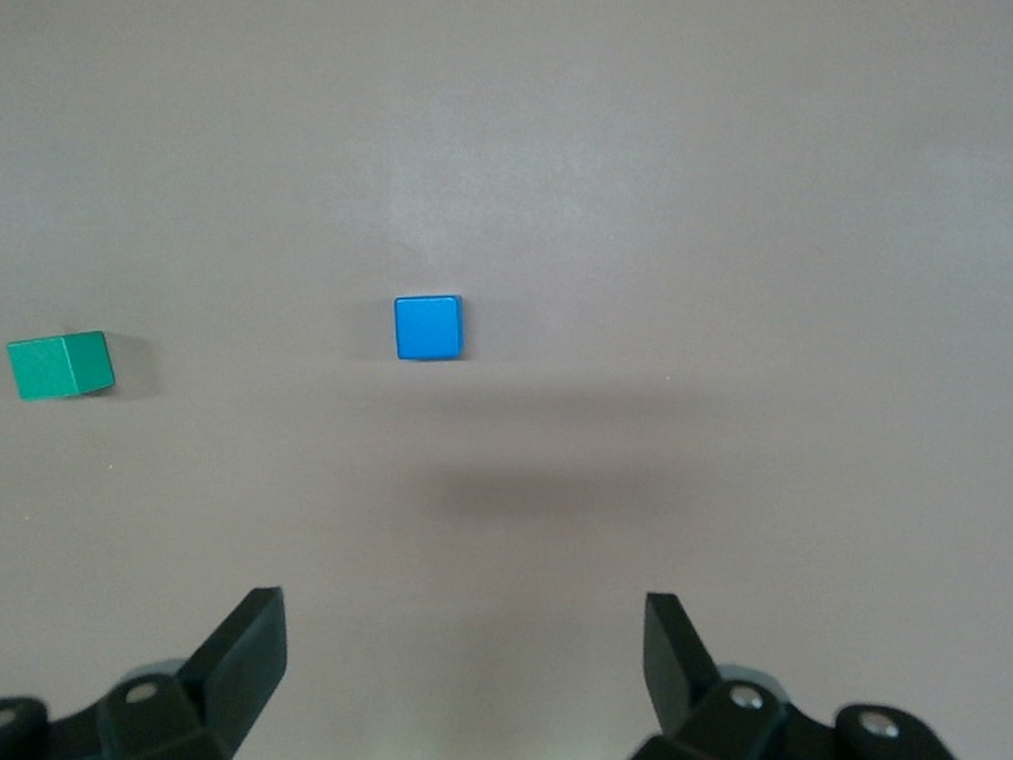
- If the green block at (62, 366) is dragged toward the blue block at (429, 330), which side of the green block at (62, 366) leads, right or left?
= right
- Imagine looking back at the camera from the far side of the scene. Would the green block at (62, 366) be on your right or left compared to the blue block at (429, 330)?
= right
